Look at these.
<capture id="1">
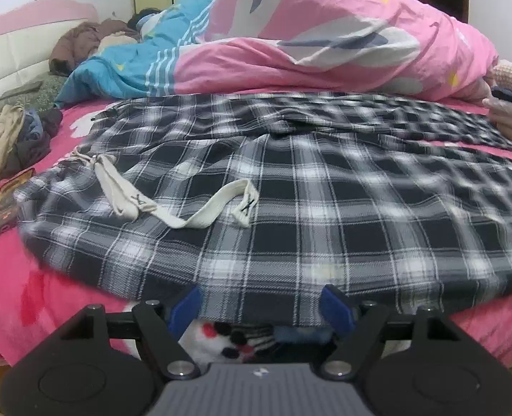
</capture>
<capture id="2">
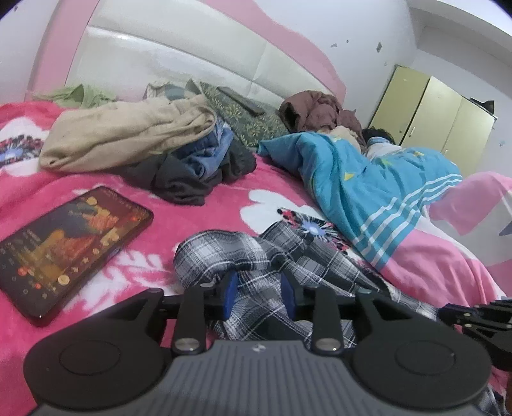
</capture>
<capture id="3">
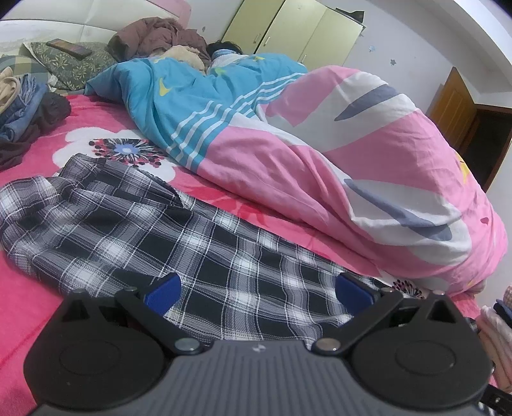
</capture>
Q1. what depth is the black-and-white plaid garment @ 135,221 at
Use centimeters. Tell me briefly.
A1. Maybe 21.7 centimetres.

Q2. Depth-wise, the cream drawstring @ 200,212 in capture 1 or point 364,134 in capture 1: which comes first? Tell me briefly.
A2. The cream drawstring @ 200,212 in capture 1 is closest.

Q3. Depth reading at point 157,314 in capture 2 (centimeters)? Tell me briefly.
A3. Maybe 7.8 centimetres.

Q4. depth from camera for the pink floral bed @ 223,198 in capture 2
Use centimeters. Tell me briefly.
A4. Approximately 35.4 centimetres.

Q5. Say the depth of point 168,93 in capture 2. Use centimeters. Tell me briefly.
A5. Roughly 56.3 centimetres from the viewpoint.

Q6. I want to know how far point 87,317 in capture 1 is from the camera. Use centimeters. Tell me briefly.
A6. 8.0 centimetres.

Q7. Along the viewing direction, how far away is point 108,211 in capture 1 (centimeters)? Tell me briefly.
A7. I'd estimate 20.3 centimetres.

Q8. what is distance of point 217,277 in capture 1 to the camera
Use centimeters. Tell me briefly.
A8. Somewhere near 15.9 centimetres.

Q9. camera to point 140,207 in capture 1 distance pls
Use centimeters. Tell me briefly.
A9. Maybe 20.1 centimetres.

